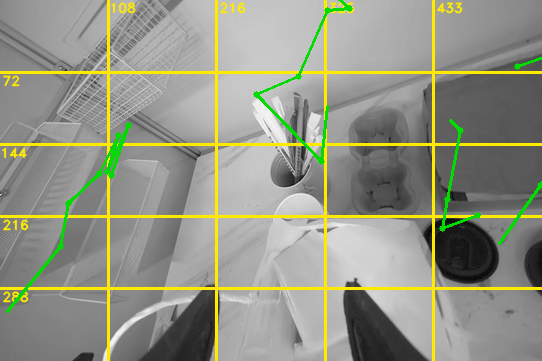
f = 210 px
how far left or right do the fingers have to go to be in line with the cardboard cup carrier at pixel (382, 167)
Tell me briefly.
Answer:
0.194 m to the right or so.
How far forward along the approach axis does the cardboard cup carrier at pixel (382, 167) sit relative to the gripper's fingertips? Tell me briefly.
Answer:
Roughly 0.279 m.
